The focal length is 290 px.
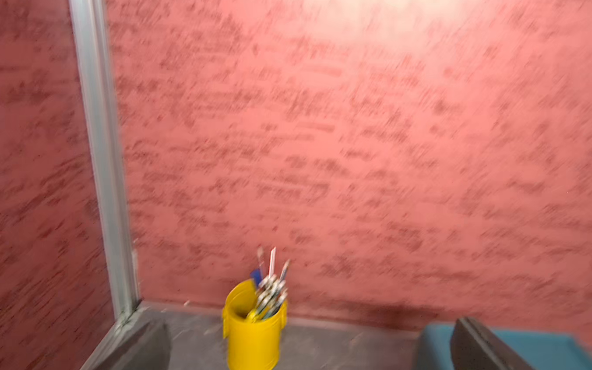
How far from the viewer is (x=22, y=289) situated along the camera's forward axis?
0.436 m

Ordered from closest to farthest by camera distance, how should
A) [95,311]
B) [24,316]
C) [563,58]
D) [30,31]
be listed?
[30,31] < [563,58] < [24,316] < [95,311]

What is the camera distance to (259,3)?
0.412m

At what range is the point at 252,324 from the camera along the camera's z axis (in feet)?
1.541

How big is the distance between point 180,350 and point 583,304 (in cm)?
80.8

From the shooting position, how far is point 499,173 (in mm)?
497

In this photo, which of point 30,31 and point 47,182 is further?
point 47,182

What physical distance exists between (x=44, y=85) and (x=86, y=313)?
0.382 metres

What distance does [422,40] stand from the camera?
415 millimetres

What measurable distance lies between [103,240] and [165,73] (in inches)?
12.83

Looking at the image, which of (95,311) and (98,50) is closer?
(98,50)

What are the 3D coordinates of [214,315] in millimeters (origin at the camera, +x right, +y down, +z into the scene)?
(-162, 244, 620)

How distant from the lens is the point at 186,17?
428 millimetres

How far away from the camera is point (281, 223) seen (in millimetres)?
565

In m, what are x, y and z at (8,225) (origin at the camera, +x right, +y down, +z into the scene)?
(-0.369, 0.047, 0.401)

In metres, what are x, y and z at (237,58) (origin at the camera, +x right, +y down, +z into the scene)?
(-0.088, -0.181, 0.446)

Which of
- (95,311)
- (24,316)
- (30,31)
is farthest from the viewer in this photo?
(95,311)

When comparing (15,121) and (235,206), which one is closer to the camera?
(15,121)

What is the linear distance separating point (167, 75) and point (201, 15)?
10.4 centimetres

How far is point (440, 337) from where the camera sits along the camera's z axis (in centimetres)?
32.6

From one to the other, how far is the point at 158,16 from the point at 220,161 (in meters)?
0.224

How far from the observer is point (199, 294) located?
0.649m

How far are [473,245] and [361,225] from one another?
0.223 m
